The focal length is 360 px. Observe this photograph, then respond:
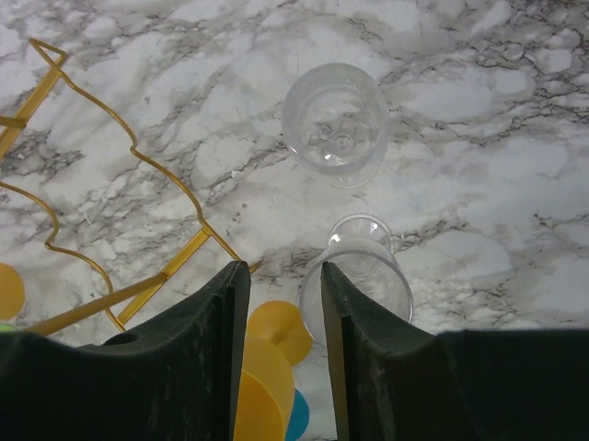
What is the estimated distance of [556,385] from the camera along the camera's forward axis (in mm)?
30

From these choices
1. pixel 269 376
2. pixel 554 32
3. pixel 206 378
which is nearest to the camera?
pixel 206 378

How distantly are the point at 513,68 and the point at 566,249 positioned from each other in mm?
181

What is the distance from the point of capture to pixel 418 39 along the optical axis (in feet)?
1.159

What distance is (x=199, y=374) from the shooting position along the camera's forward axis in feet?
0.255

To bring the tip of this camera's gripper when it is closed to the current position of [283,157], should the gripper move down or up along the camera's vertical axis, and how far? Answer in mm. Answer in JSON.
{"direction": "up", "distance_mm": 89}

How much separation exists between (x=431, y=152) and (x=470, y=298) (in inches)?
5.98

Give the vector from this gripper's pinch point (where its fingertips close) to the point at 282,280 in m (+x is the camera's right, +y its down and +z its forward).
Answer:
(-0.011, 0.043, 0.244)

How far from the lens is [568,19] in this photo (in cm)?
32.9

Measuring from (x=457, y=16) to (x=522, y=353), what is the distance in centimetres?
40.3

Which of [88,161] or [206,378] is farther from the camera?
[88,161]

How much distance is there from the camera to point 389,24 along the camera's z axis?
1.172ft

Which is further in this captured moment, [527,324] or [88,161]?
[88,161]

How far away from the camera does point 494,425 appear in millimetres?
28

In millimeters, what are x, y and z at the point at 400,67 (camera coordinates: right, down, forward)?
(103, -156, 358)

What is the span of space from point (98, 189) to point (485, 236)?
43.3 cm

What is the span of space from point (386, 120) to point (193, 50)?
0.224m

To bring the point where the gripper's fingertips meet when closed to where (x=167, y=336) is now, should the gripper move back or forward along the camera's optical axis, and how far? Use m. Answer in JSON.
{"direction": "back", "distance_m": 0.076}

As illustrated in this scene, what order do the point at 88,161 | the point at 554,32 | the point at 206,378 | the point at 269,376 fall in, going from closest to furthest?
the point at 206,378, the point at 269,376, the point at 554,32, the point at 88,161

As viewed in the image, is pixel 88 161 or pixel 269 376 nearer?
pixel 269 376

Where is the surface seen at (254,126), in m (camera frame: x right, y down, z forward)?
(-0.046, -0.104, 0.388)

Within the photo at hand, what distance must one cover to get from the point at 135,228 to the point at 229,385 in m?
0.359

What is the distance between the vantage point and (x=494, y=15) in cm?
34.0

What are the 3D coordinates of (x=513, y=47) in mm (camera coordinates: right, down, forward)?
(206, -167, 338)

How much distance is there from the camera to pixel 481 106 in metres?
0.347

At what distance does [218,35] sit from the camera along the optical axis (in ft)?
1.277

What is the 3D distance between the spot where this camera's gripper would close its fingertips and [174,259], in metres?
0.243
